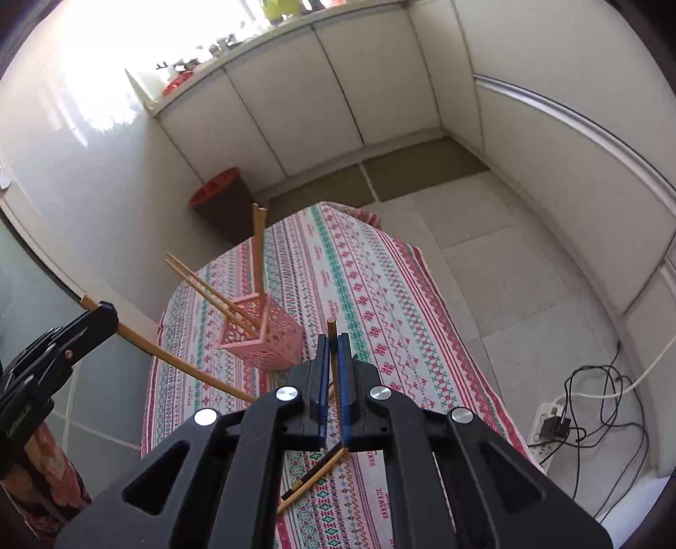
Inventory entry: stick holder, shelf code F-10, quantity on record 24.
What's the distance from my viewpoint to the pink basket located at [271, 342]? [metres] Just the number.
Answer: 0.303
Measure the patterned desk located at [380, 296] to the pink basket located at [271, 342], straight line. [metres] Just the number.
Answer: 0.175
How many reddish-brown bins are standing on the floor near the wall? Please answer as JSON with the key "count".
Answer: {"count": 1}
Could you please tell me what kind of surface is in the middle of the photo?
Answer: A table with a patterned cloth
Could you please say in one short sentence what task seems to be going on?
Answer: Grippers seem to be picking up wooden sticks and placing them in a small container.
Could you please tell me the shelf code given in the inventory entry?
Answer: F-10
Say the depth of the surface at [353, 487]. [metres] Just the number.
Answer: 0.230
